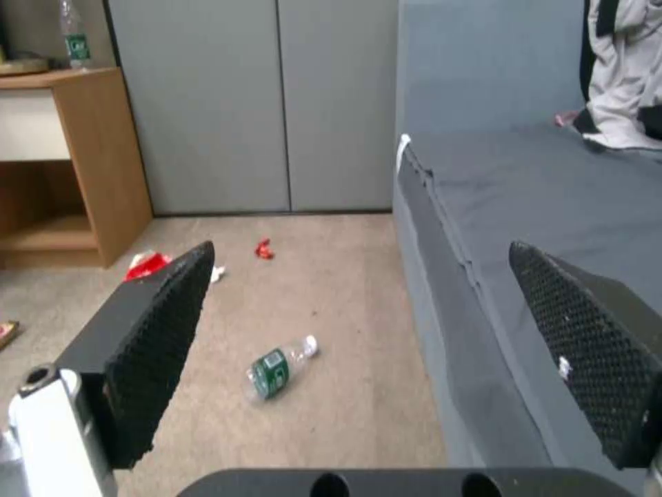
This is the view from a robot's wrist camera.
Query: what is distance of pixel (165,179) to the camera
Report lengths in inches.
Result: 52.9 inches
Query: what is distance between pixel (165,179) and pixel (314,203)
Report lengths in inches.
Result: 23.5 inches
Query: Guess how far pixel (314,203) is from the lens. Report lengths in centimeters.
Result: 136.1 centimeters
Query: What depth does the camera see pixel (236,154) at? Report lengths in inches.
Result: 51.2 inches
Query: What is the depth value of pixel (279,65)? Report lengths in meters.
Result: 1.176 meters
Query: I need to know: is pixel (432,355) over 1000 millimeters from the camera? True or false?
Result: false
